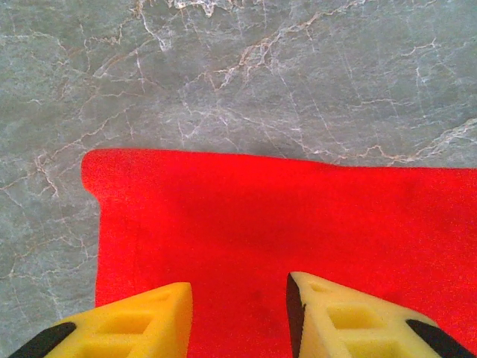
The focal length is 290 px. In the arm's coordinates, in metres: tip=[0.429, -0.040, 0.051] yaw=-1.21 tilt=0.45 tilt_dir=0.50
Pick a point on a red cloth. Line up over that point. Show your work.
Red cloth: at (222, 223)
Where the gripper would land: (245, 258)
Gap right in the image ≈ -0.011 m
Gap up in the image ≈ 0.015 m
Image right, in the arm's axes = (cos(yaw), sin(yaw)) = (cos(-1.21), sin(-1.21)) = (0.353, -0.936)
Image up, in the arm's axes = (-sin(yaw), cos(yaw)) = (0.936, 0.353)
Move = gap right · image right + gap up · image up = -0.011 · (0.353, -0.936) + 0.015 · (0.936, 0.353) = (0.010, 0.016) m
Target = tip + move = (0.429, -0.040) + (0.010, 0.016) = (0.439, -0.024) m
Length of the move = √(0.010² + 0.016²) = 0.019 m
Lined up before the move (within 0.02 m)? 0.019 < 0.02, so yes
